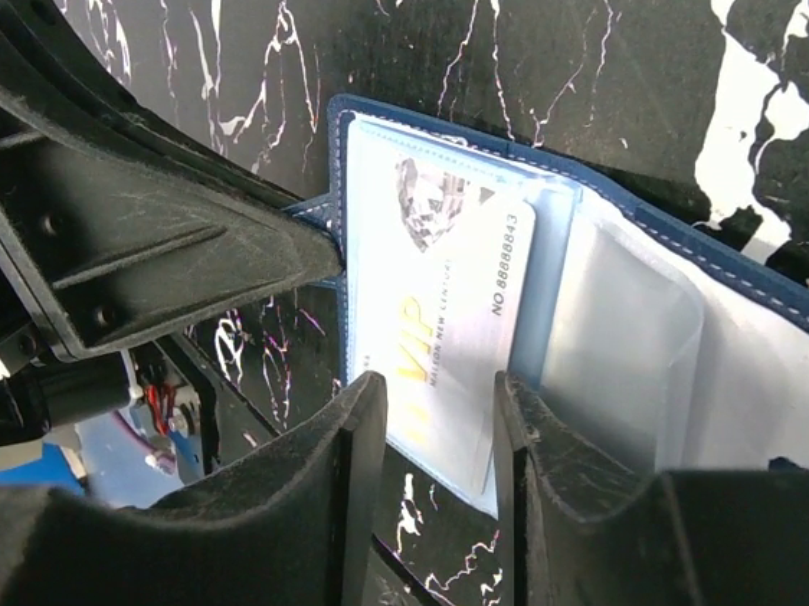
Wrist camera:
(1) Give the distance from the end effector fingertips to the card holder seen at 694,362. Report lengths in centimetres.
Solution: 6.0 centimetres
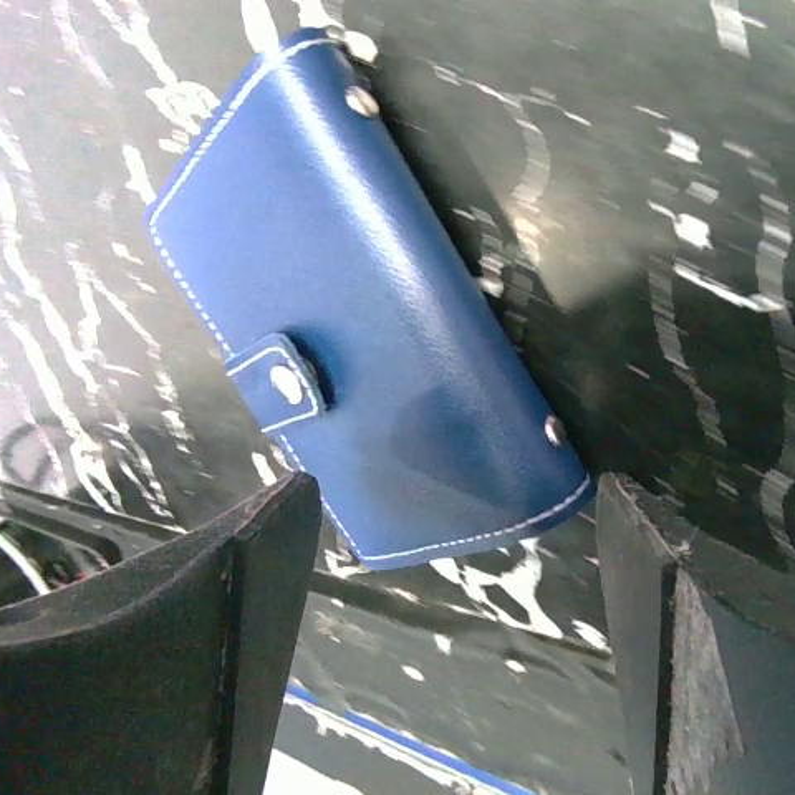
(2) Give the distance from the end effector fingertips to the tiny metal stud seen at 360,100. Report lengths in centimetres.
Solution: 7.8 centimetres
